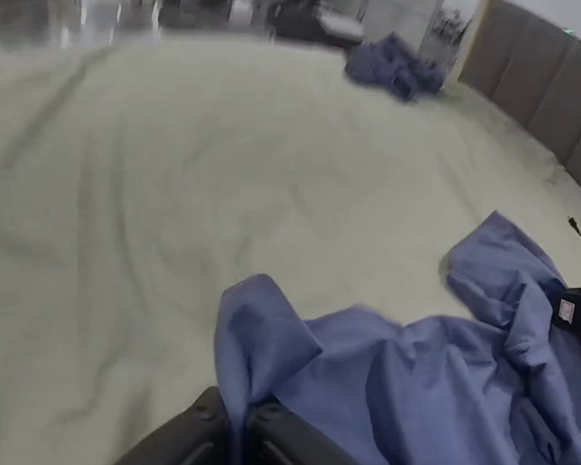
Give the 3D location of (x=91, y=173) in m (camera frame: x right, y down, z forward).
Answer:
(-0.182, -0.057, 0.267)

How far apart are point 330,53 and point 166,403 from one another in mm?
875

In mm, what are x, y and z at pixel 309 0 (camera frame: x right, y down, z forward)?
(200, -1706, 2097)

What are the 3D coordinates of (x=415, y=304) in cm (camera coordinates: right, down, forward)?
(10.4, 5.7, 26.0)

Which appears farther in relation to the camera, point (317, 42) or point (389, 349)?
point (317, 42)

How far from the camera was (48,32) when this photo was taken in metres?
2.106

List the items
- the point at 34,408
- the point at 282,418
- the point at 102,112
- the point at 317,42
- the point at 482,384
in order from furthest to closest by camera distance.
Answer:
the point at 317,42 → the point at 102,112 → the point at 482,384 → the point at 34,408 → the point at 282,418

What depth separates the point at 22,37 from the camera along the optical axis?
1.980m

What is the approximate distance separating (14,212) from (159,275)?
0.484ft

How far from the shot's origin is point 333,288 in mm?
250

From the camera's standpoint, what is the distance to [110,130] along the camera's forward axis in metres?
0.323

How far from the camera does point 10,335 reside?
0.493ft

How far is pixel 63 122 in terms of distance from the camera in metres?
0.315

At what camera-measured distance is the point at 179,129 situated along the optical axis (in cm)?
35.1

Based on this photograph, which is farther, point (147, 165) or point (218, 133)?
point (218, 133)

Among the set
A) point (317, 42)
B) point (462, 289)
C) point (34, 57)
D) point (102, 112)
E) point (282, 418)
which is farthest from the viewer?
point (317, 42)

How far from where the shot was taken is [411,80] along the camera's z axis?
2.203ft

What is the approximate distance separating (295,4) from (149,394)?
2649mm

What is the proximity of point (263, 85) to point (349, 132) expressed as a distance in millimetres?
168

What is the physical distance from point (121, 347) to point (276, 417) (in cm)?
13.2

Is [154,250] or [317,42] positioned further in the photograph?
[317,42]

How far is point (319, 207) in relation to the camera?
31.4 centimetres

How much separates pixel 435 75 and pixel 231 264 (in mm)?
795
